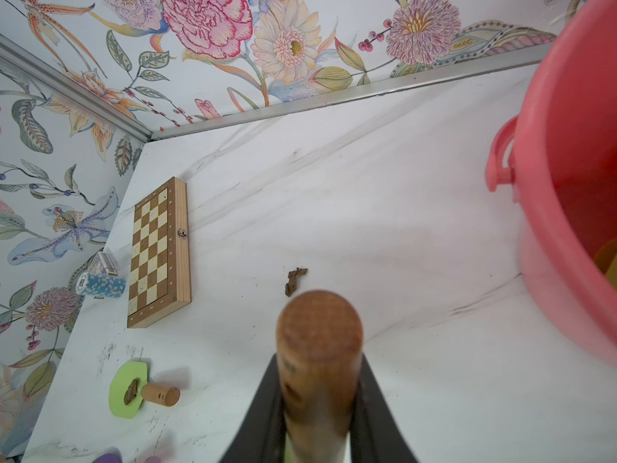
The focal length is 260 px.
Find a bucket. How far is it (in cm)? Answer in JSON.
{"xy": [590, 132], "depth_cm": 18.0}
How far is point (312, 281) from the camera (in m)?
0.338
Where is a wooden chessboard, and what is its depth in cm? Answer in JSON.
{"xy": [160, 256], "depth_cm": 45.8}
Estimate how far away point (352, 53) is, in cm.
38.8
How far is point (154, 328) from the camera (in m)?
0.452
